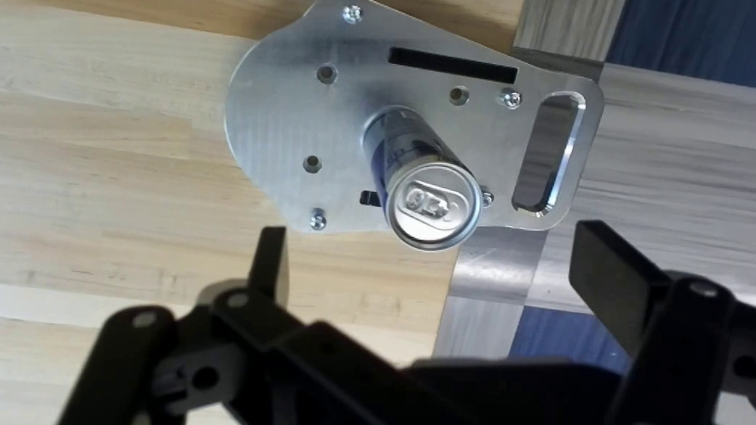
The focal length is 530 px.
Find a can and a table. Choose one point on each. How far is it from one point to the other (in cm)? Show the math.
Can: at (434, 208), depth ≈ 28.2 cm
Table: at (28, 189), depth ≈ 42.5 cm
Offset in the image plane ≈ 29.6 cm
Depth offset = 42.5 − 28.2 = 14.3 cm
Straight-line distance = √(offset in the image plane² + depth offset²) = √(29.6² + 14.3²) = 32.9 cm
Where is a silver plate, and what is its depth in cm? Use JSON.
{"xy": [288, 103], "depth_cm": 39.6}
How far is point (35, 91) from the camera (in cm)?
39.9
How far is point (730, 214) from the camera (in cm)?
128.5
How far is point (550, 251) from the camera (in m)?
1.295
